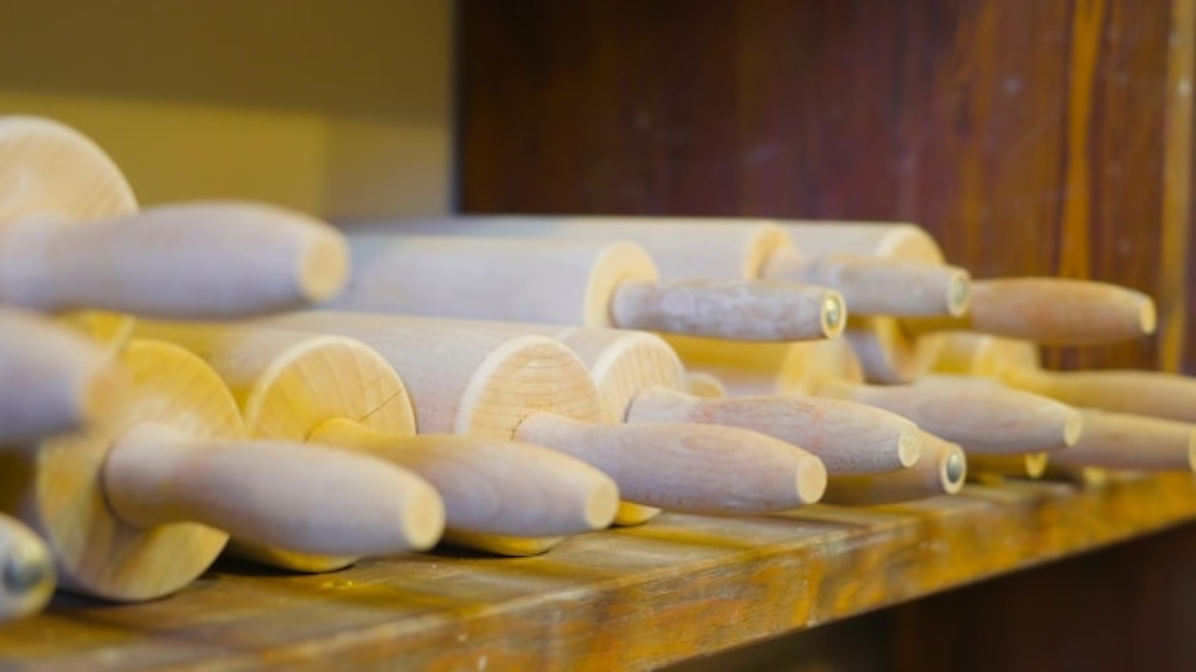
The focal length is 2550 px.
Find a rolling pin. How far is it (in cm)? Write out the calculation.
Position in the image: (723, 256)
Opposite edges: (356, 228), (963, 291)
Size in pixels = √((963 - 356)² + (291 - 228)²) = 610 px
Physical size ≈ 28.0 cm
Distance = focal length × physical size / size in pixels = 2550 × 28.0 / 610 = 117.0 cm
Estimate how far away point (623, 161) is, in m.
1.532
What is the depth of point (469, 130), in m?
1.573
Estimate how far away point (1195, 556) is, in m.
1.487
